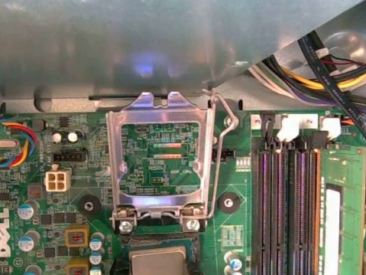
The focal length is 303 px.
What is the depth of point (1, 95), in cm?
15.1
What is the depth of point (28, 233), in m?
0.16
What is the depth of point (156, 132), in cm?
16.3
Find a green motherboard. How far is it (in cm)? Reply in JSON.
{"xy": [235, 236], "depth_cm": 16.7}
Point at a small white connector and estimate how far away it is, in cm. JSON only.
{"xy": [56, 179], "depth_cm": 14.8}
